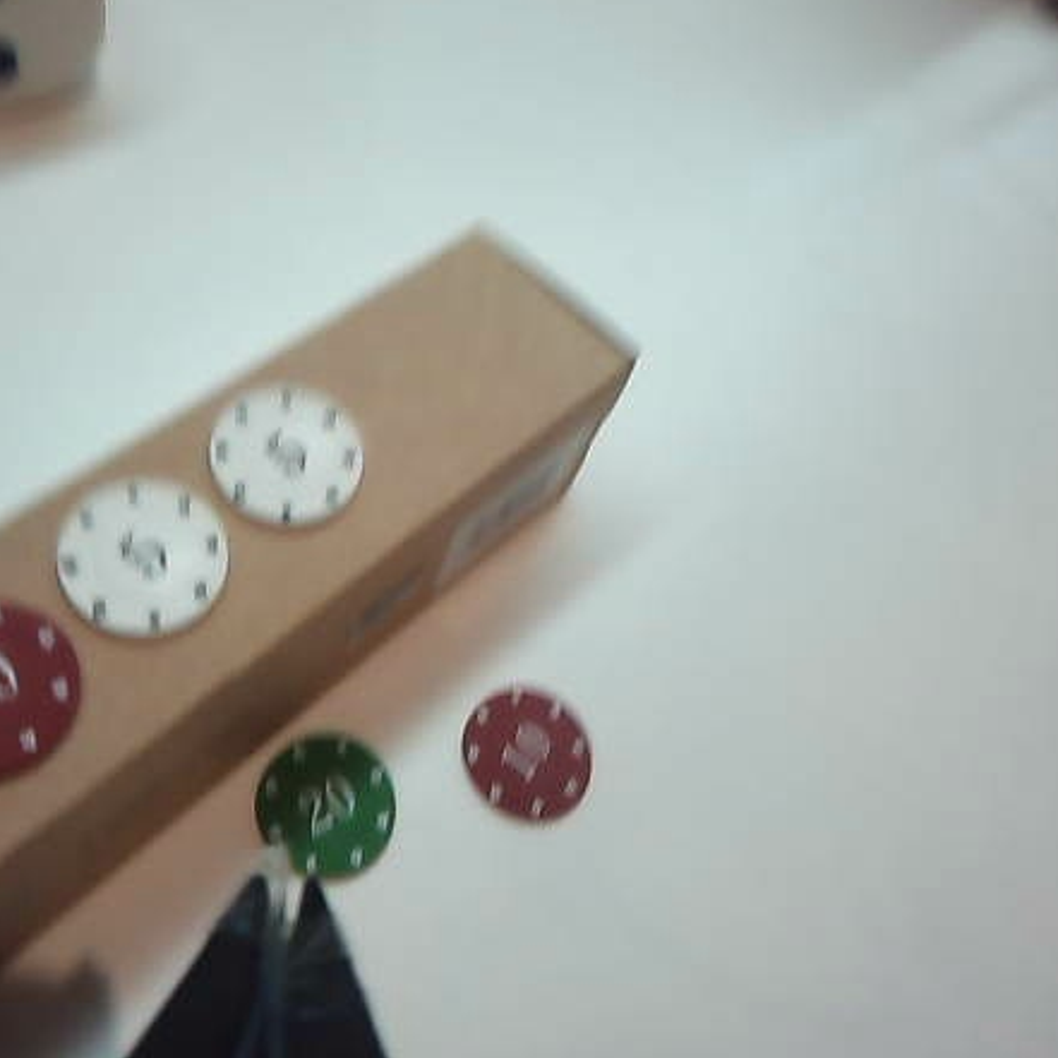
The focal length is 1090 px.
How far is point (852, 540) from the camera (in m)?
0.379
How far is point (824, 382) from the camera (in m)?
0.416
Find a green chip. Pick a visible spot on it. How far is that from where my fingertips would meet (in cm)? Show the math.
Where the fingertips would meet: at (278, 923), depth: about 9.5 cm
Green chip: at (325, 807), depth: about 29.8 cm
Forward = object depth - fingertip depth = 29.8 - 9.5 = 20.3 cm
Right of the fingertips: about -0.7 cm
Down from the fingertips: about 5.0 cm
Total distance = sqrt(forward^2 + right^2 + down^2) = sqrt(20.3^2 + (-0.7)^2 + 5.0^2) = 20.9 cm
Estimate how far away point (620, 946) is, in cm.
29.4
